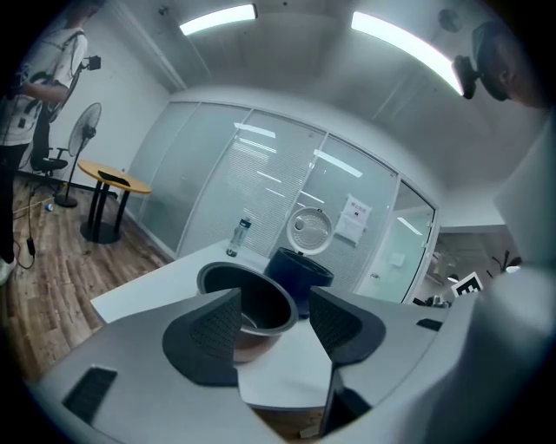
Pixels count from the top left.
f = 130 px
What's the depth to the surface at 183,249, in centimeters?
149.2 centimeters.

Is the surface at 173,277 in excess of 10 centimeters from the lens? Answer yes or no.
Yes.

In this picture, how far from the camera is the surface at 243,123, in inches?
58.3 inches.

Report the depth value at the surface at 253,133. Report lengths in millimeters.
1467 millimeters.

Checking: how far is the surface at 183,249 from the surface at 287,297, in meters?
1.704 meters.

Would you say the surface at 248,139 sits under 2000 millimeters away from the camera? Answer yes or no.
Yes.

